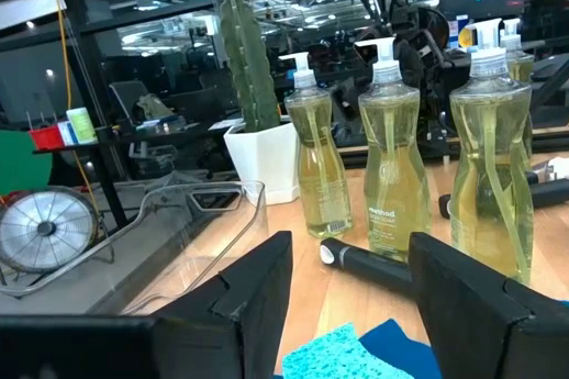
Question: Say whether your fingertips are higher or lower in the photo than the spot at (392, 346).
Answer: higher

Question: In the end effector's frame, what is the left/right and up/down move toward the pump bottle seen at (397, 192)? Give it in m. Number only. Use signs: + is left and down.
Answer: [-0.07, 0.08]

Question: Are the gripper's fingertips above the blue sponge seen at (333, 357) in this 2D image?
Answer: yes

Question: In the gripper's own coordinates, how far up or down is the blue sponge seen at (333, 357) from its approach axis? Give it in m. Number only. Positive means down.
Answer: 0.16

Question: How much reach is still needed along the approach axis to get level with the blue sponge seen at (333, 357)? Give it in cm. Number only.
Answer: 11

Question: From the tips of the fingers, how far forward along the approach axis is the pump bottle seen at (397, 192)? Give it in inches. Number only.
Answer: 10

